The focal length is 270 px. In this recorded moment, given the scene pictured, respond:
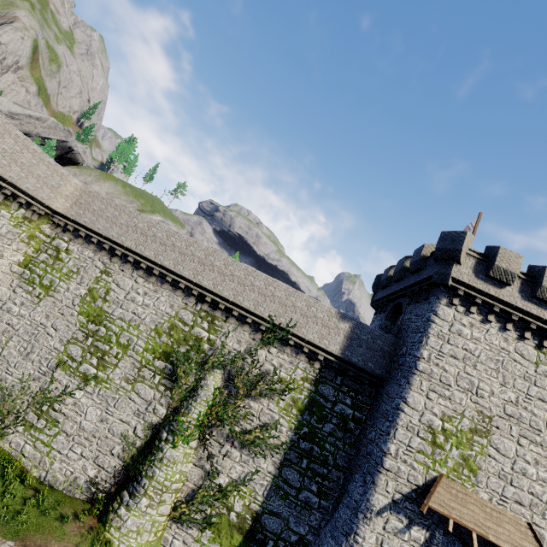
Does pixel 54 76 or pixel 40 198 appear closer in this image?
pixel 40 198

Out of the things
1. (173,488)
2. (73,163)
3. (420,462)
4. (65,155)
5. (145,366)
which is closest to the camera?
(420,462)

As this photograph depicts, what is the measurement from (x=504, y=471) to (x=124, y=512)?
18.9m

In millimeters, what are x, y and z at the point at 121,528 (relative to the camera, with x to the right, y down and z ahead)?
(-7575, 12739, 13656)

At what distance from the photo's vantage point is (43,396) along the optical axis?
16.2 m

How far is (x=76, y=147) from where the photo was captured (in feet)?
171

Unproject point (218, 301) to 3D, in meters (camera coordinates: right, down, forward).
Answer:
(-3.55, 1.79, 17.59)

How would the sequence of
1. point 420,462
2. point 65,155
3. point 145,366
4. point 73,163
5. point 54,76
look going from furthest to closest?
1. point 54,76
2. point 73,163
3. point 65,155
4. point 145,366
5. point 420,462

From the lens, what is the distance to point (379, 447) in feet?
44.7

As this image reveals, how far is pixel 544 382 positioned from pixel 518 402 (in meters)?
1.86

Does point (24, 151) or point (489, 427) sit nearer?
point (489, 427)

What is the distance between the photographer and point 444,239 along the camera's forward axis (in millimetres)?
15828

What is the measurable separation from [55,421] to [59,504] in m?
4.19

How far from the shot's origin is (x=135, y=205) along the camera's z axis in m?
58.2

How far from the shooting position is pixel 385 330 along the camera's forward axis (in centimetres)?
2103

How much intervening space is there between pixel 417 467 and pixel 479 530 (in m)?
2.99

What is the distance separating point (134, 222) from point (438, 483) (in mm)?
22577

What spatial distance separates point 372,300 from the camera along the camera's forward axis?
2519 centimetres

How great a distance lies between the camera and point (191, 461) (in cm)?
1559

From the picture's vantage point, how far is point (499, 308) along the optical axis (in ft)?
48.4

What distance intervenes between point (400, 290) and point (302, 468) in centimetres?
1311

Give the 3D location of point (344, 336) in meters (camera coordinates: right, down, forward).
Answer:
(4.40, 3.92, 17.06)
